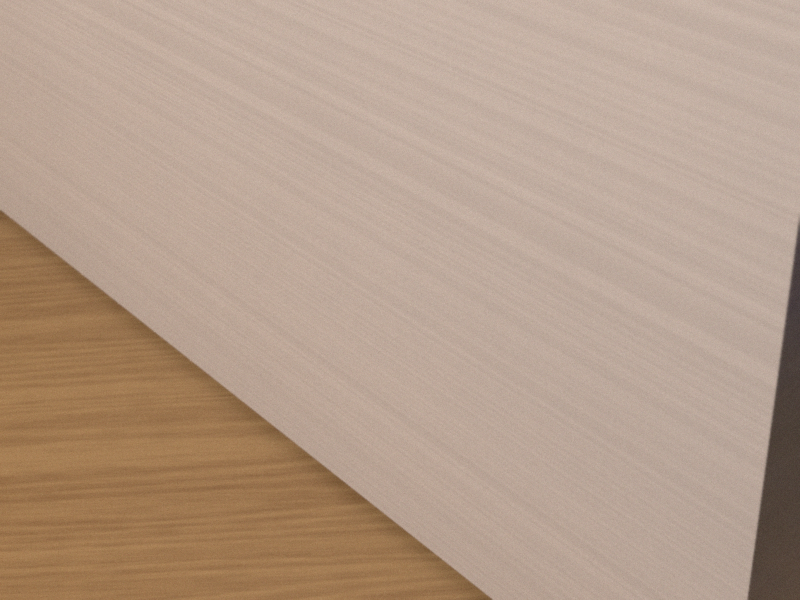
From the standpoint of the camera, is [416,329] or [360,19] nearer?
[360,19]

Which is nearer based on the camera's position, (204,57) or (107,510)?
(204,57)

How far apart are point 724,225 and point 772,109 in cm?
1.9

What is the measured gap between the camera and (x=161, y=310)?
0.331 metres

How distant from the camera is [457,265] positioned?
8.62 inches

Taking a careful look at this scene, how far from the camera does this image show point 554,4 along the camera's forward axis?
17.5 centimetres

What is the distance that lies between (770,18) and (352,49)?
0.084 m

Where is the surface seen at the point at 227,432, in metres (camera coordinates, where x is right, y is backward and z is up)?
(-0.041, -0.310, -0.032)

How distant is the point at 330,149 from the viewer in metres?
0.234

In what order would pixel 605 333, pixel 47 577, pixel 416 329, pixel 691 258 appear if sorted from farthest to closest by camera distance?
pixel 47 577, pixel 416 329, pixel 605 333, pixel 691 258

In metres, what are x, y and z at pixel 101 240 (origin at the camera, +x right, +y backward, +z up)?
(-0.078, -0.342, 0.016)

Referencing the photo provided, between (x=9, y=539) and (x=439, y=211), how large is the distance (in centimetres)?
13.3

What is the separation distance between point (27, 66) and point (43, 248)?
0.226 ft

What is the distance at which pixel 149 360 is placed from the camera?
33.5 centimetres

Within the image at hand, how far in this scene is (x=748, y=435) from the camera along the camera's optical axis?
0.595ft

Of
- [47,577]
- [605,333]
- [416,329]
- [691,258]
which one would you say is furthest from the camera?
[47,577]

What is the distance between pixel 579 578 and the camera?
0.760ft

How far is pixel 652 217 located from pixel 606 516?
2.42 inches

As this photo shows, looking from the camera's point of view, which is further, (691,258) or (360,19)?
(360,19)

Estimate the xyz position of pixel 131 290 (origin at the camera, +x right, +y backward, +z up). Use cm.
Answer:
(-7.0, -34.1, 0.2)

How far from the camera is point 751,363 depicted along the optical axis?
0.574 ft

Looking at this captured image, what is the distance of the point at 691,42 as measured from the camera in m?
0.159

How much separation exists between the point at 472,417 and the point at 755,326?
0.075m
